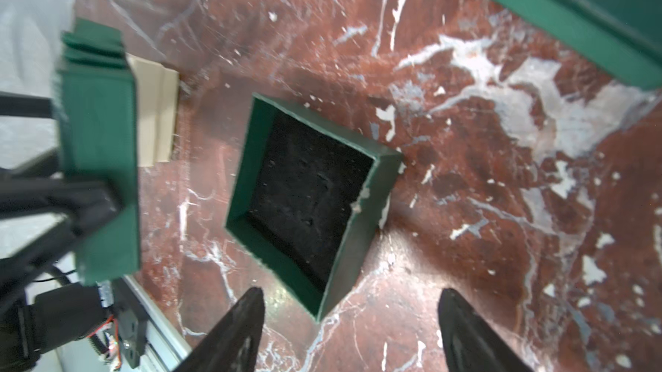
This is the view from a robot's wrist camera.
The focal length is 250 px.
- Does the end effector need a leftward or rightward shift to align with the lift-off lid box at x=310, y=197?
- left
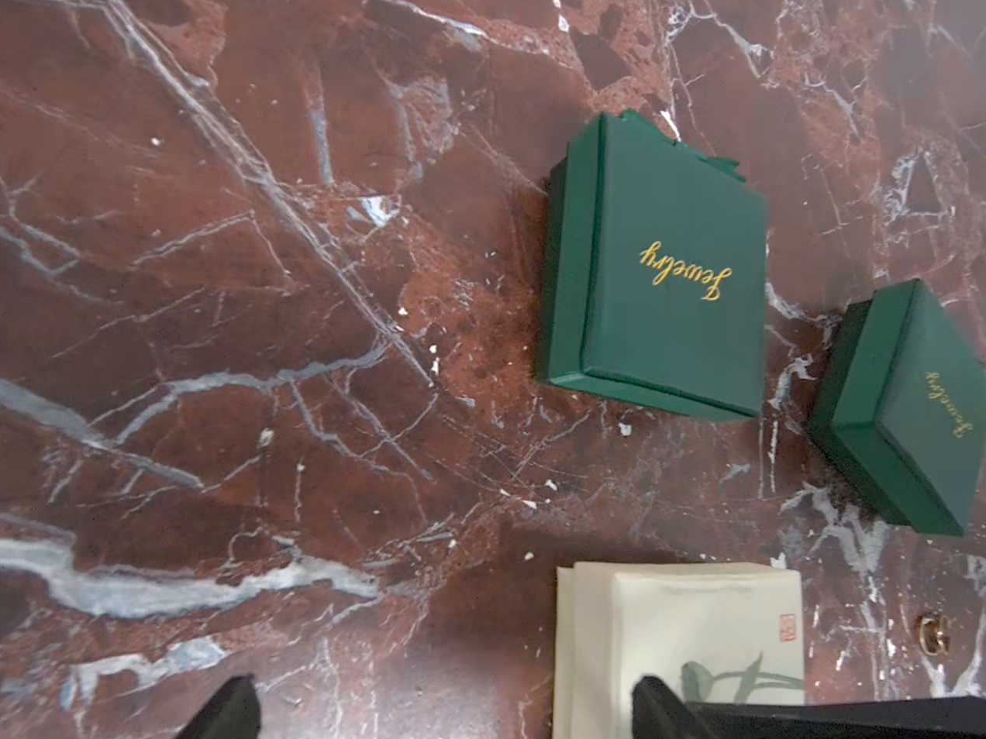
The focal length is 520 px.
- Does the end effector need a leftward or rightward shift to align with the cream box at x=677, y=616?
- right
